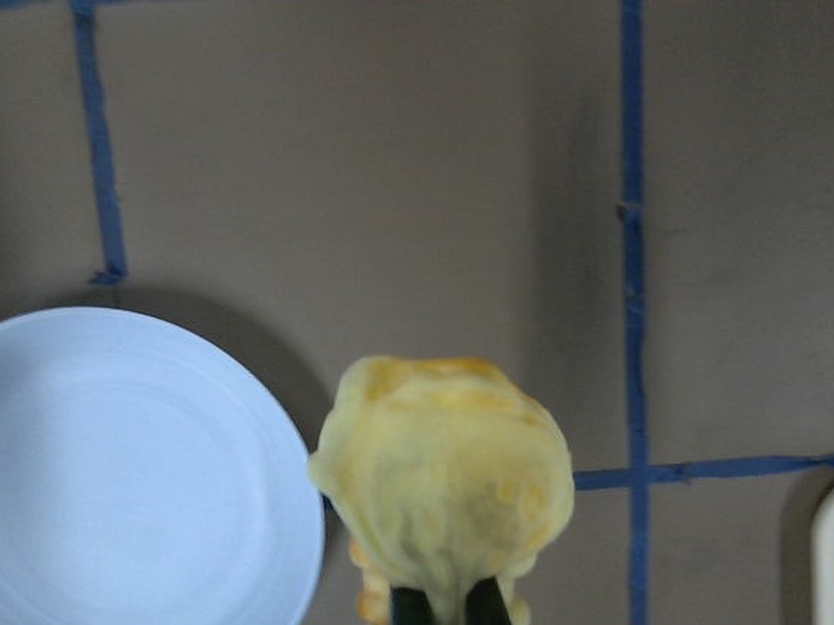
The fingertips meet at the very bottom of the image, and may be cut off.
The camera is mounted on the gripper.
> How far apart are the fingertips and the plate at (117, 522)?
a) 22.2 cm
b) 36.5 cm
a
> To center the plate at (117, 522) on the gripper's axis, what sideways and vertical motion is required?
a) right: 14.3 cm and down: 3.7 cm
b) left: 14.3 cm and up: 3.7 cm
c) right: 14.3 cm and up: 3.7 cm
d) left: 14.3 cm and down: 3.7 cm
d
